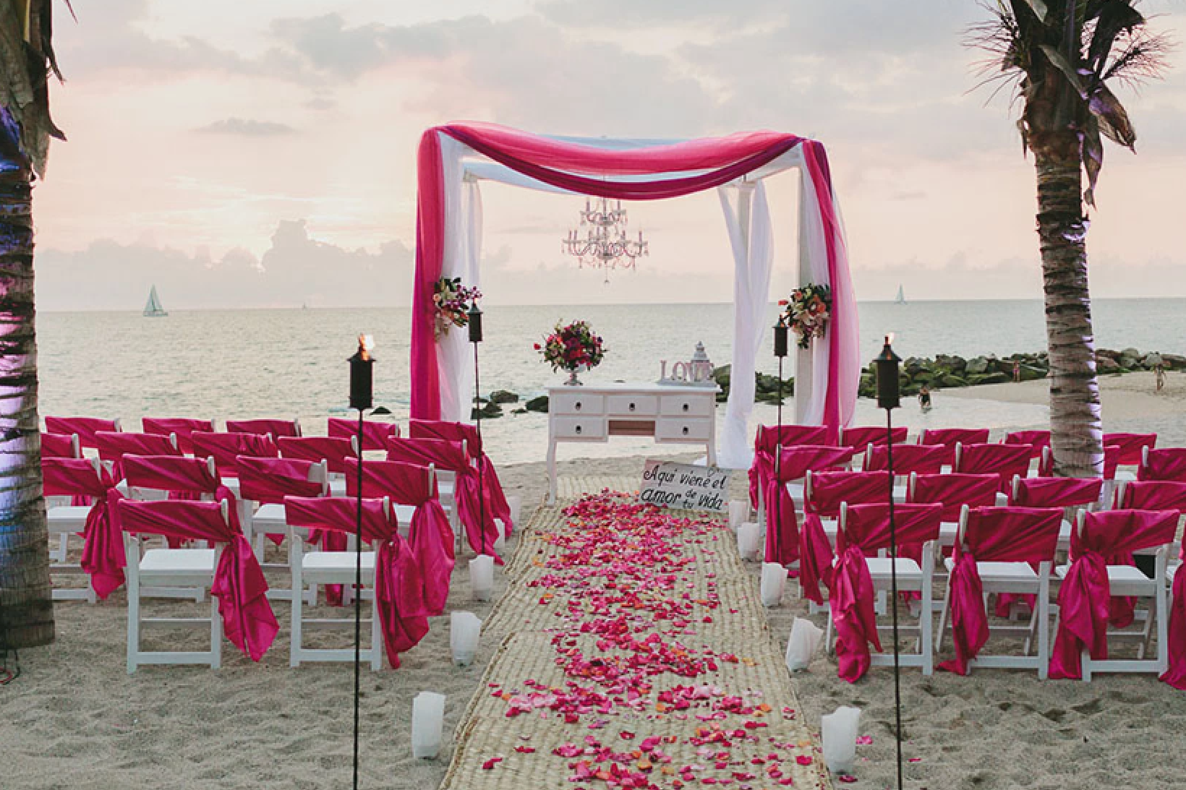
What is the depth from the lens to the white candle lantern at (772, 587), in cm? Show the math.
Edges: (775, 562), (769, 607)
Real size parallel to the image plane ≈ 27.1 cm
Size in pixels = sqrt((775 - 769)^2 + (607 - 562)^2) = 45 px
Focal length ≈ 1180 px
Distance from the camera = focal length * real size / size in pixels = 1180 * 27.1 / 45 = 710.6 cm
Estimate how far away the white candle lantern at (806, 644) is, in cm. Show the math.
Edges: (807, 619), (794, 671)
Real size parallel to the image plane ≈ 25.9 cm
Size in pixels = sqrt((807 - 794)^2 + (671 - 619)^2) = 54 px
Distance from the camera = focal length * real size / size in pixels = 1180 * 25.9 / 54 = 566.0 cm
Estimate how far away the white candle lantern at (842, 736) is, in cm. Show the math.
Edges: (841, 706), (836, 774)
Real size parallel to the image plane ≈ 25.5 cm
Size in pixels = sqrt((841 - 836)^2 + (774 - 706)^2) = 68 px
Distance from the camera = focal length * real size / size in pixels = 1180 * 25.5 / 68 = 442.5 cm
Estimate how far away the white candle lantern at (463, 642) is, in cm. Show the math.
Edges: (465, 611), (465, 665)
Real size parallel to the image plane ≈ 26.4 cm
Size in pixels = 665 - 611 = 54 px
Distance from the camera = focal length * real size / size in pixels = 1180 * 26.4 / 54 = 576.9 cm
